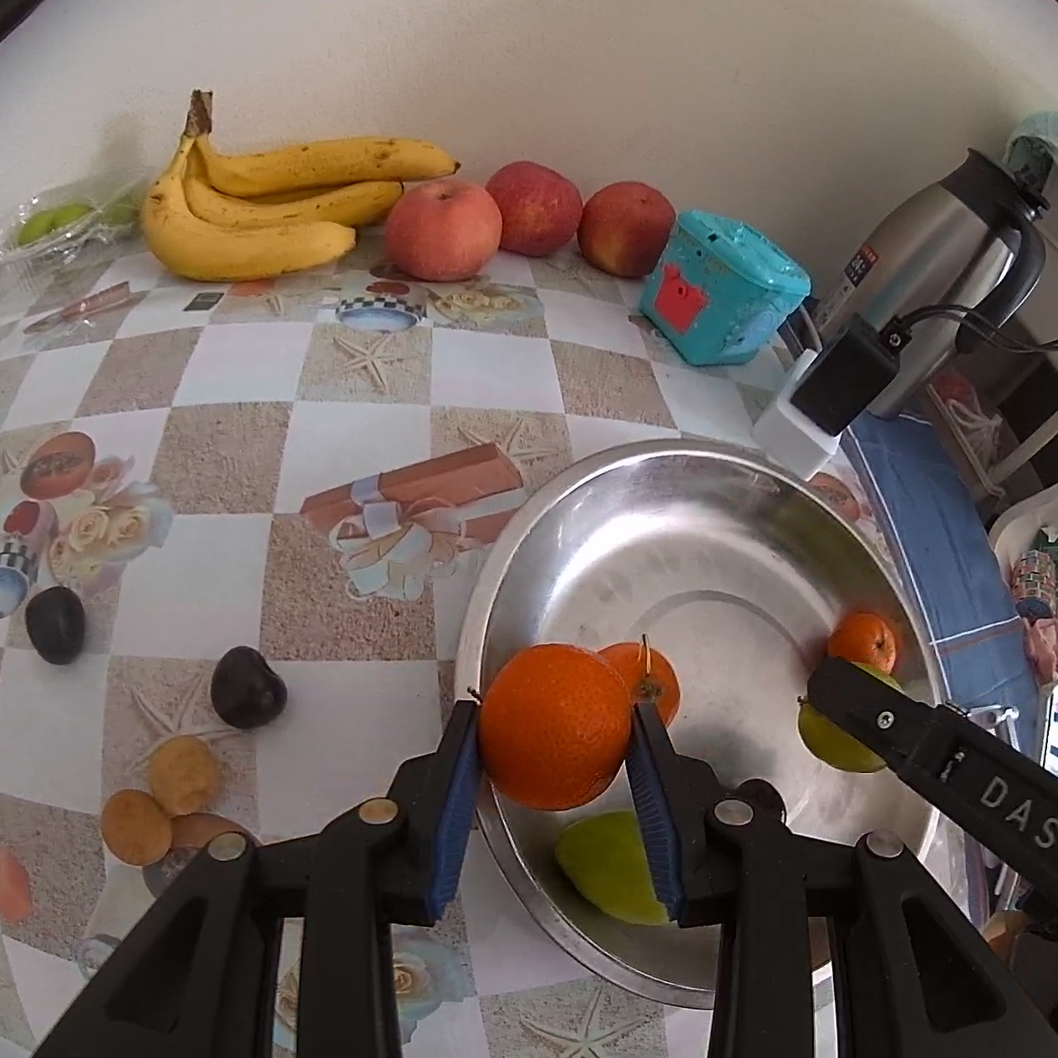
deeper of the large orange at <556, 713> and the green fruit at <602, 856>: the green fruit
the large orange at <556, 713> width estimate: 3.4 cm
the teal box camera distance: 25.3 cm
